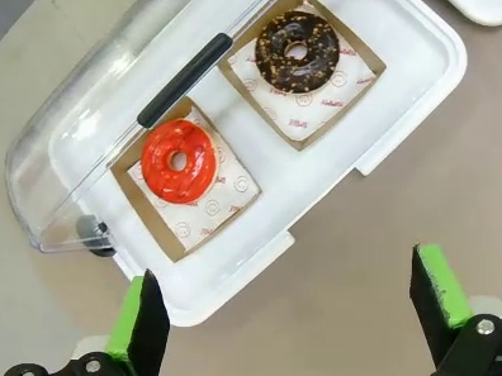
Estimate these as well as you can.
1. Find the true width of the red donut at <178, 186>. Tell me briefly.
The red donut at <178, 186> is roughly 8.4 cm across.
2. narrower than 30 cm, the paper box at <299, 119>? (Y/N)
Y
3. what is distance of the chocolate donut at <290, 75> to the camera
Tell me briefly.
In camera coordinates, the chocolate donut at <290, 75> has a depth of 50.8 cm.
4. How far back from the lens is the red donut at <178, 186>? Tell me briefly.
The camera is separated from the red donut at <178, 186> by 48.6 cm.
